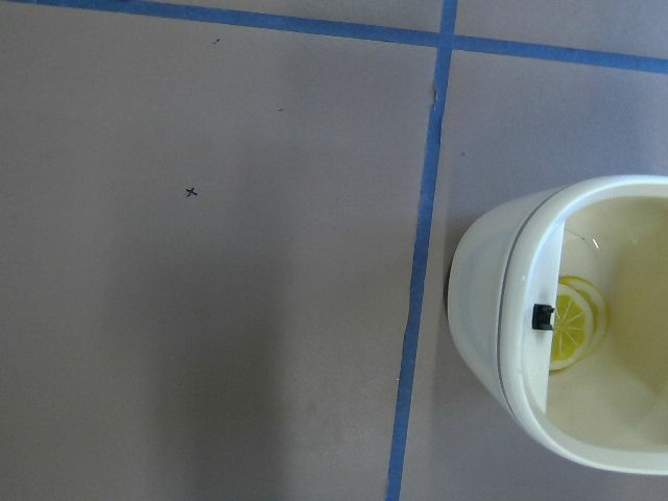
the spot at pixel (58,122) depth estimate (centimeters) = 34
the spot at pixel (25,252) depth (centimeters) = 34
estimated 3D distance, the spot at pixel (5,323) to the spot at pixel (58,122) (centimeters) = 15
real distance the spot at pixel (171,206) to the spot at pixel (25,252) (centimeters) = 11
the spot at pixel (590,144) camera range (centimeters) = 35
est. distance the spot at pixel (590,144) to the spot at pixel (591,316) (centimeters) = 12
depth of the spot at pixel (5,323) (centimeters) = 34
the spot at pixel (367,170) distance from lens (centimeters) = 35
